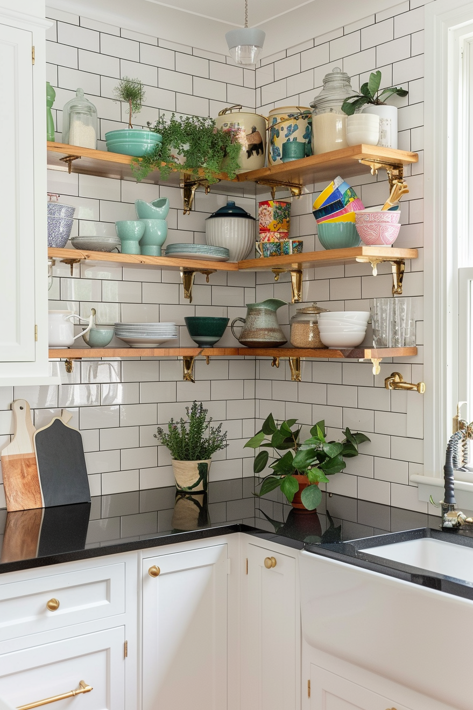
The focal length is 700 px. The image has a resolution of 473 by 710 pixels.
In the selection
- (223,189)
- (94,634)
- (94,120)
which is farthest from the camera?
(223,189)

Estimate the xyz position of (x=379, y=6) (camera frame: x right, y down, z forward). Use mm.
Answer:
(522, -1271, 2559)

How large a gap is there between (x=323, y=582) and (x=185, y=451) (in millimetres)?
973

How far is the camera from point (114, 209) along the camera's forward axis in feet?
9.04

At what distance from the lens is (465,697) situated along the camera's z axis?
61.8 inches

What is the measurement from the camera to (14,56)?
218 cm

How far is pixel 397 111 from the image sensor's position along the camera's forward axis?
8.21 feet

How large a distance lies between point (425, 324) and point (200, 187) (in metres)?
1.16

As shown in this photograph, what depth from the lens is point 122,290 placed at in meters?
2.78

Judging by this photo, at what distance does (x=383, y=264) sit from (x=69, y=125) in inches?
48.3

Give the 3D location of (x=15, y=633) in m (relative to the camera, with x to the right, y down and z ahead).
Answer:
(-0.60, 0.76, 1.91)

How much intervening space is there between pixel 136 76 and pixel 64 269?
2.79ft

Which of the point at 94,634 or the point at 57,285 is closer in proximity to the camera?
the point at 94,634

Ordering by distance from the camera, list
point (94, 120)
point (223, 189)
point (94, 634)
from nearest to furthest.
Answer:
point (94, 634) < point (94, 120) < point (223, 189)

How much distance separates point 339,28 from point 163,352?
1441mm

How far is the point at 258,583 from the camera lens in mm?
2257

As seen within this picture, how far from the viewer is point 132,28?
2.79 metres

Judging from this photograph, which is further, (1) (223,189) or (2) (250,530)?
(1) (223,189)

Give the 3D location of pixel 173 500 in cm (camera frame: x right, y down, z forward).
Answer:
(-24, 55, 266)

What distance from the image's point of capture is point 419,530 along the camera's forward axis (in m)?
2.20

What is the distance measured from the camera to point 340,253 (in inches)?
93.0

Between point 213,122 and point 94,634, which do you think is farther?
point 213,122

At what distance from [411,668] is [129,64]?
2.37m
